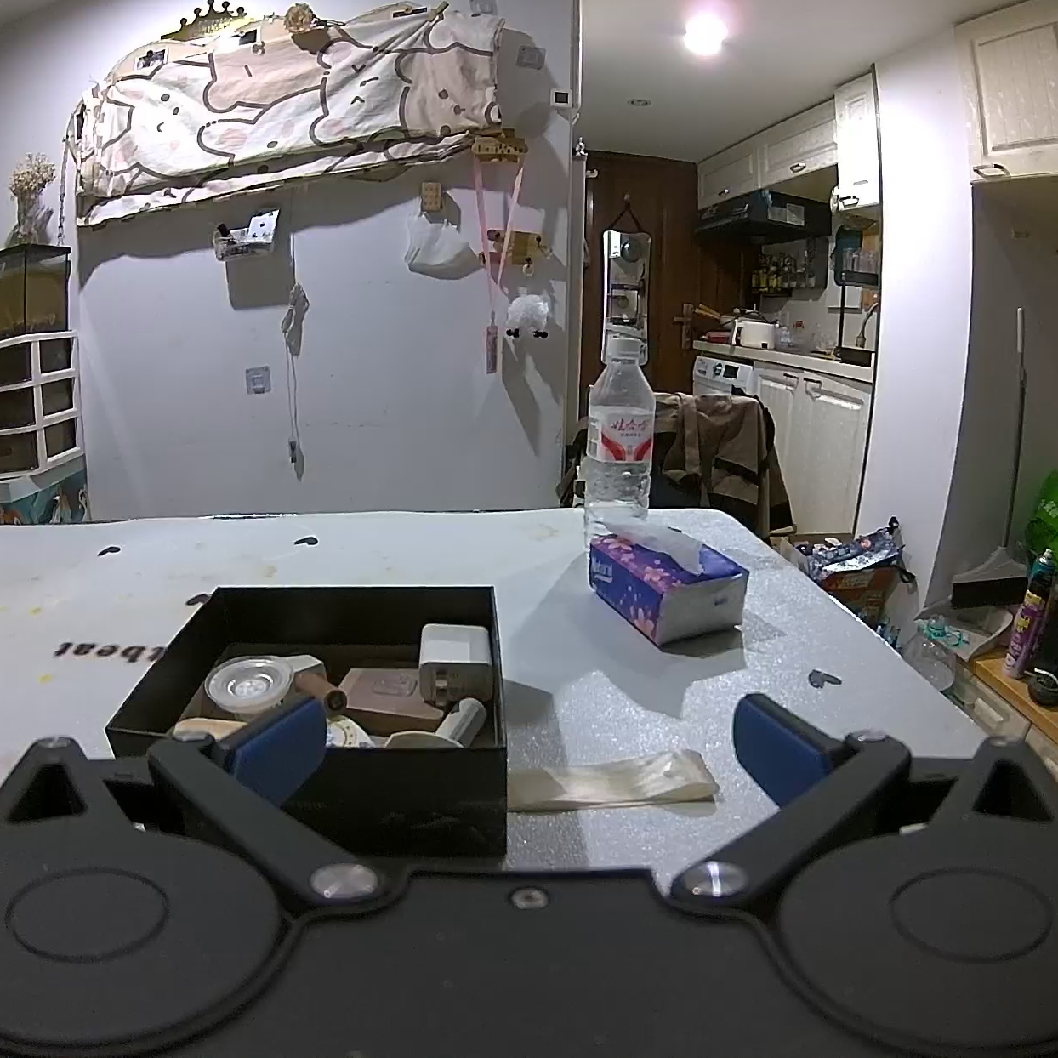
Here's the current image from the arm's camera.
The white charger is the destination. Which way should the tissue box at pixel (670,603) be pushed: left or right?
left

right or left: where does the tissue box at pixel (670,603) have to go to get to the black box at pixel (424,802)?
left

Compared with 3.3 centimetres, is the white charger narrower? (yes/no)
no

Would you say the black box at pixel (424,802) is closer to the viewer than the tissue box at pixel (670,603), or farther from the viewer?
closer

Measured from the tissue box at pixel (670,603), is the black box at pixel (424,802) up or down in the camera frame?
down

